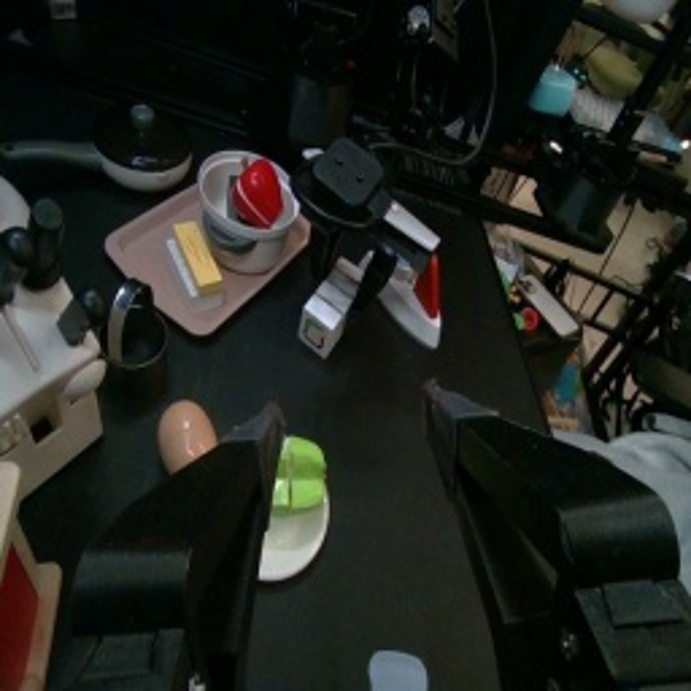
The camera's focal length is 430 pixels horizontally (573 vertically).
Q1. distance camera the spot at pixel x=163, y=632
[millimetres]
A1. 69 mm

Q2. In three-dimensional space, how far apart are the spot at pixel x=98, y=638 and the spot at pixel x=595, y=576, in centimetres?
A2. 8.3 cm

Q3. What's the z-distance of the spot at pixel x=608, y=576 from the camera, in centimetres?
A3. 7.1 cm

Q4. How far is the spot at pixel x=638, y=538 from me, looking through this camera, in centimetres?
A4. 7.2 cm

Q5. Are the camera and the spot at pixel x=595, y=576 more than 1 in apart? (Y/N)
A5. Y

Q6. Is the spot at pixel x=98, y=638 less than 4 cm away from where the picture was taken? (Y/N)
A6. N

